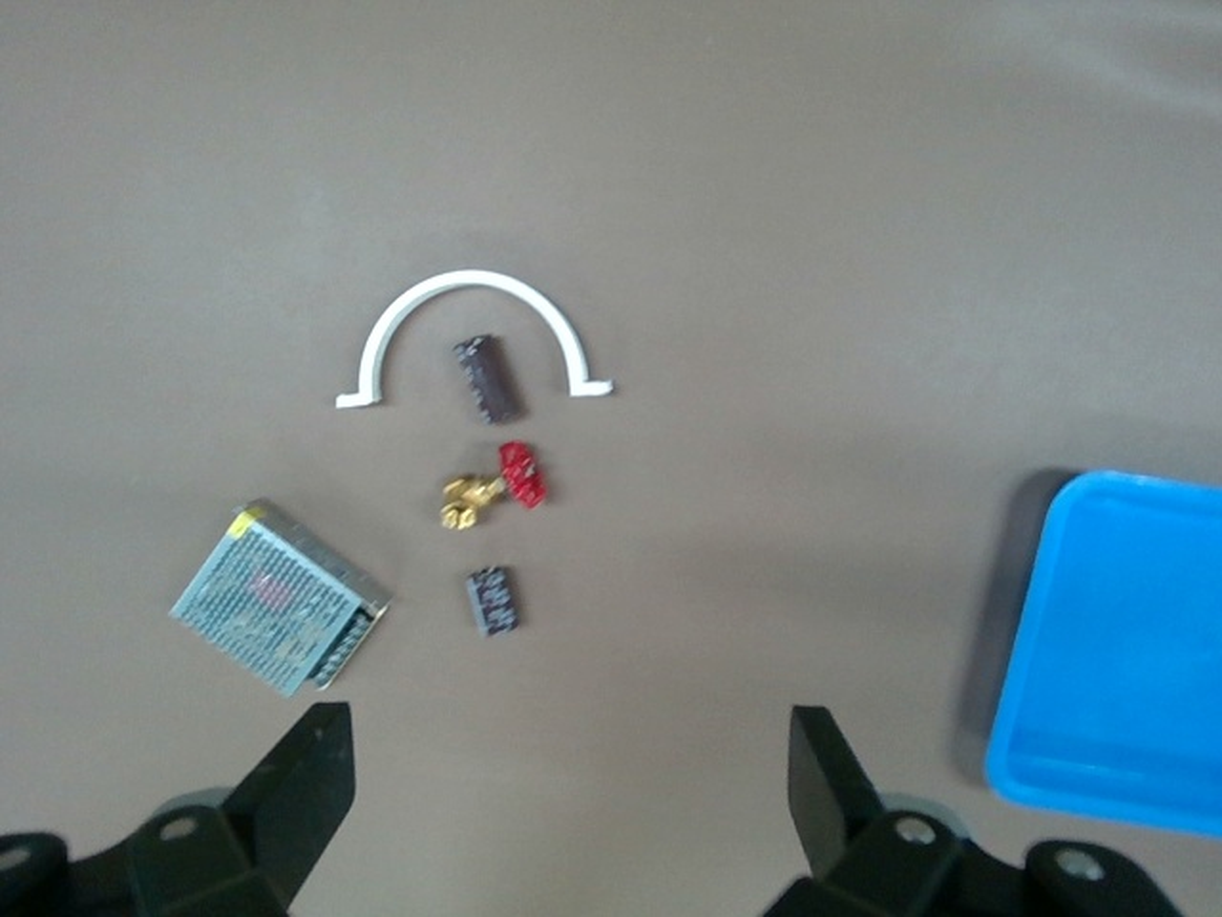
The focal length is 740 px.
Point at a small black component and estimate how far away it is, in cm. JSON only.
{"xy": [482, 354], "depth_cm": 53.1}
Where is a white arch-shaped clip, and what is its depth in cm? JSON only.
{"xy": [583, 386], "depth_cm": 53.5}
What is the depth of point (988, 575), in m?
0.573
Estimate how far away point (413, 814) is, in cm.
61.1
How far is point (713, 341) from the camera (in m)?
0.551
